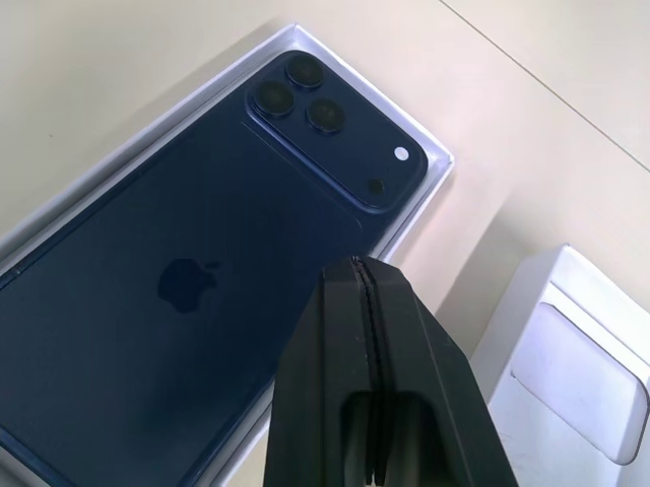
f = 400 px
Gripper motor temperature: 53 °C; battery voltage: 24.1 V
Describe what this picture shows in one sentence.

A black gripper is above a dark blue smartphone lying face down in an open white box, with another white box part to the right on a pale surface.

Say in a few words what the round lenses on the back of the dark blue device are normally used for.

Taking photos and videos

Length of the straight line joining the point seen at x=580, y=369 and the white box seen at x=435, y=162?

106 mm

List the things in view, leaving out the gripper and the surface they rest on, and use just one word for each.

Phone, boxes

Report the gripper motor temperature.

53 °C

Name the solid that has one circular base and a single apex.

A cone

